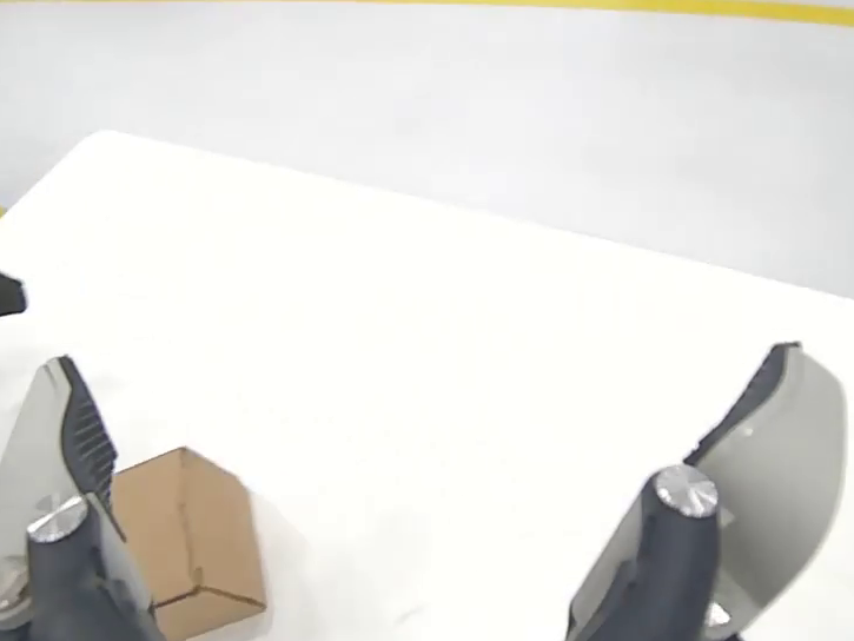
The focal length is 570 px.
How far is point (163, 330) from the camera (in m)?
0.49
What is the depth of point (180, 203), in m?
0.58
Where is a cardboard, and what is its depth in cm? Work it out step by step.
Position in the image: (184, 519)
Edge pixels: (163, 455), (226, 623)
Span in the image = √((226 − 163)² + (623 − 455)²) = 179 px
True span ≈ 10.2 cm
Depth = focal length × true span ÷ span in the image = 570 × 10.2 ÷ 179 = 32.5 cm
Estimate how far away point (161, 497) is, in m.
0.32
